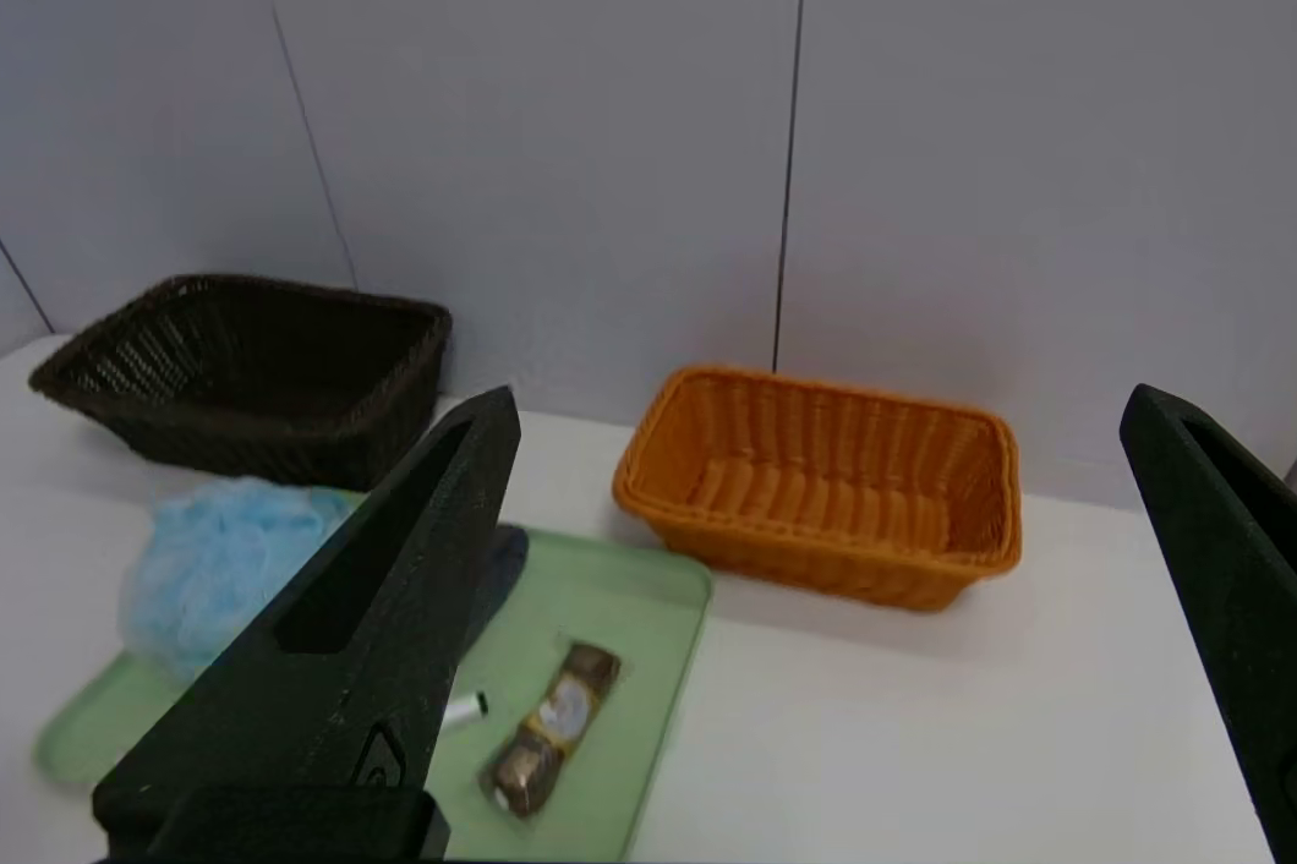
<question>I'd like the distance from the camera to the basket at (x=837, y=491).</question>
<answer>703 mm from the camera.</answer>
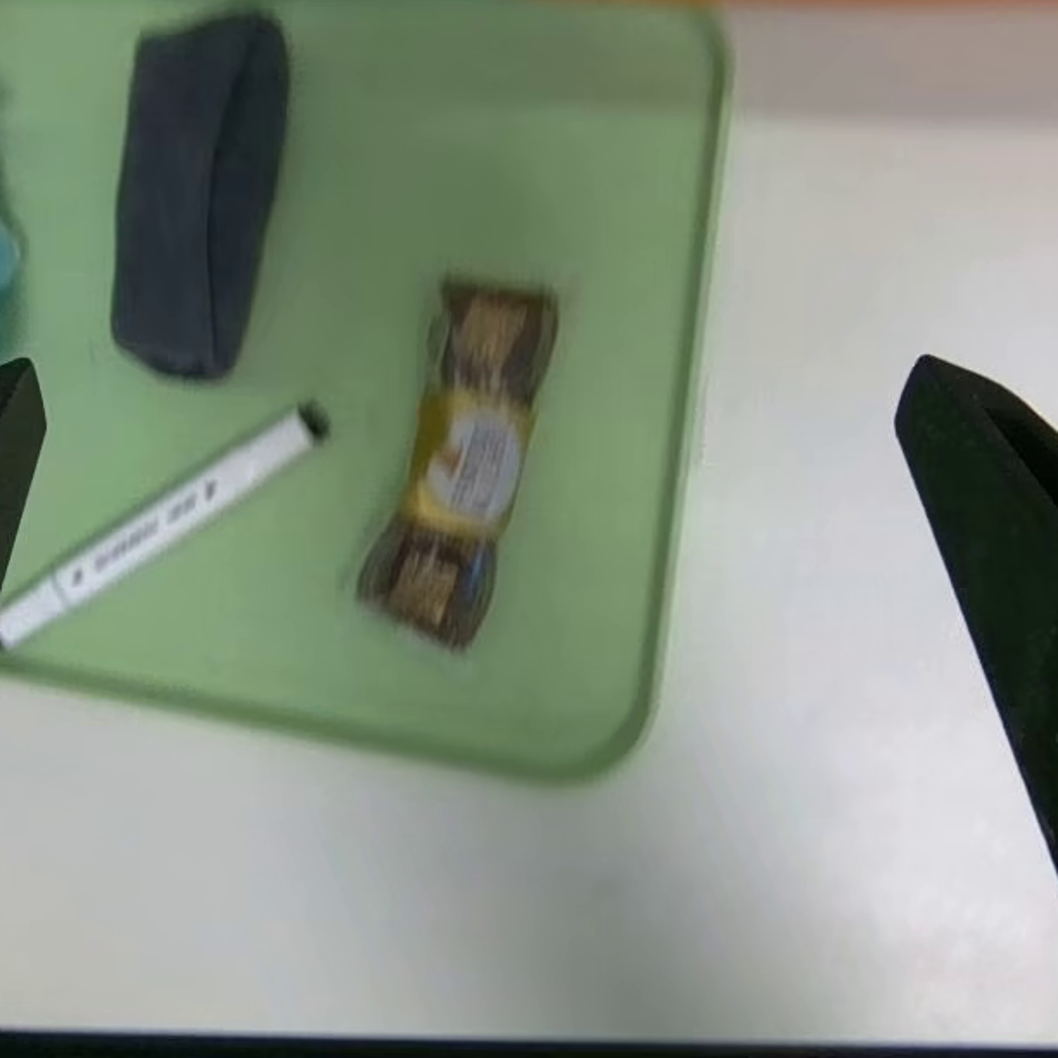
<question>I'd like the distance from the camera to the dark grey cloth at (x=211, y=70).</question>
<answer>372 mm from the camera.</answer>
